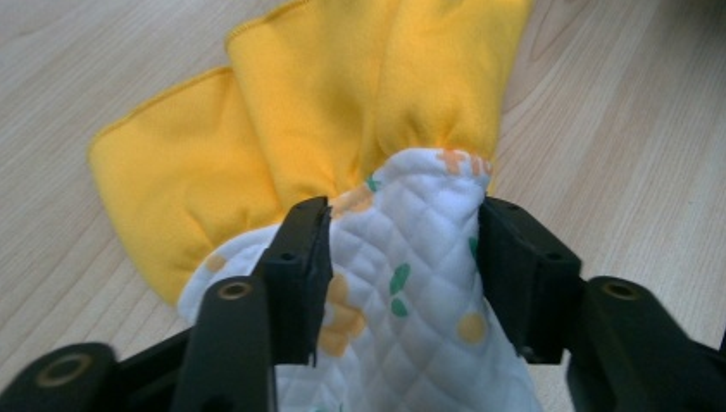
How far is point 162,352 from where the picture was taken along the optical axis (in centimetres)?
6.4

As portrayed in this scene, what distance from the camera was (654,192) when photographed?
18.1 centimetres

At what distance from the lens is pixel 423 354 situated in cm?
8.6

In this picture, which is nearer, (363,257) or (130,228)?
(363,257)

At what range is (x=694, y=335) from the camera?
0.162 metres

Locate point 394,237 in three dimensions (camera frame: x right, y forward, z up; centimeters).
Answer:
(0.8, 9.7, -0.8)

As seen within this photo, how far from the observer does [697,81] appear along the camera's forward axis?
0.201 metres

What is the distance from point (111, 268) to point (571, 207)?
0.208 metres

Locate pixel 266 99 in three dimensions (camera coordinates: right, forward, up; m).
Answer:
(-0.037, 0.144, 0.041)

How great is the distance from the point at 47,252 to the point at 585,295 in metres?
0.196

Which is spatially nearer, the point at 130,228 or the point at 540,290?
the point at 540,290

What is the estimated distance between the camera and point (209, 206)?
12.9 centimetres

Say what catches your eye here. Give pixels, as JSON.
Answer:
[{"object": "yellow folds", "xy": [344, 93]}]

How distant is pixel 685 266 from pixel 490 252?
14.5 cm

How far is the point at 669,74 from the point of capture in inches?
7.93

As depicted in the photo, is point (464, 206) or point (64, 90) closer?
point (464, 206)

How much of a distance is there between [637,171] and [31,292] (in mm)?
279

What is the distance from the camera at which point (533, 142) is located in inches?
7.29
